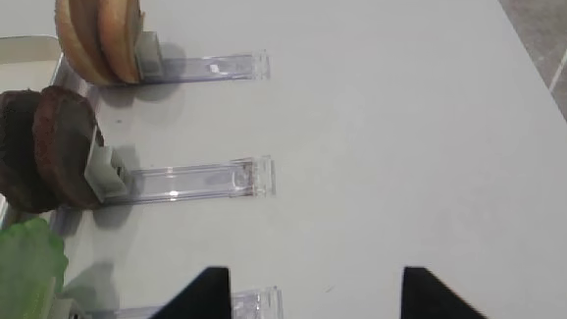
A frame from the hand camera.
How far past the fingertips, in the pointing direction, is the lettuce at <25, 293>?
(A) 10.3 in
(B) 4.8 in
B
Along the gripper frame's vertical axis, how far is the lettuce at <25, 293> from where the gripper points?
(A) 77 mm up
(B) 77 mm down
B
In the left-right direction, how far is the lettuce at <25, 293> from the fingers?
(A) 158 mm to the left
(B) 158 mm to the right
A
